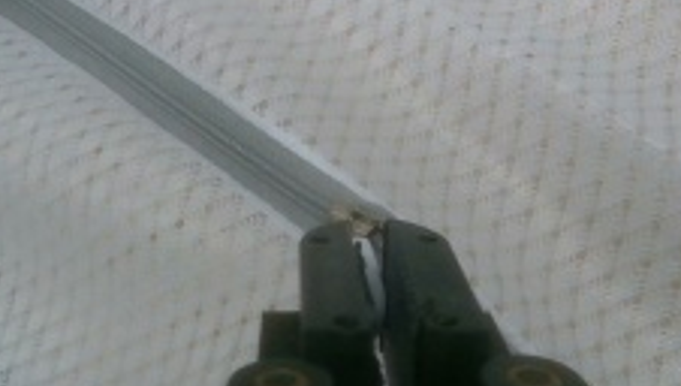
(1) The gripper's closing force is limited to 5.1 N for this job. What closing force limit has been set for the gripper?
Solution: 5.1 N
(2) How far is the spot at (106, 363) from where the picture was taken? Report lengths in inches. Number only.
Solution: 6.6
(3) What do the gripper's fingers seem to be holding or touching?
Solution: The small metal zipper pull
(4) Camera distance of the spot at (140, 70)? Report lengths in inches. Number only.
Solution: 7.3
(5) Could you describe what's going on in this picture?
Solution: A dark two-fingered gripper reaches in from the bottom of the view, with its fingertips at a small metallic piece on a grey zipper. The zipper runs diagonally toward the upper left across pale fabric with a mesh-like, dotted texture. The image is a bit blurry.
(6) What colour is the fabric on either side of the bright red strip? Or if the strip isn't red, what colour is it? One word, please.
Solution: Grey
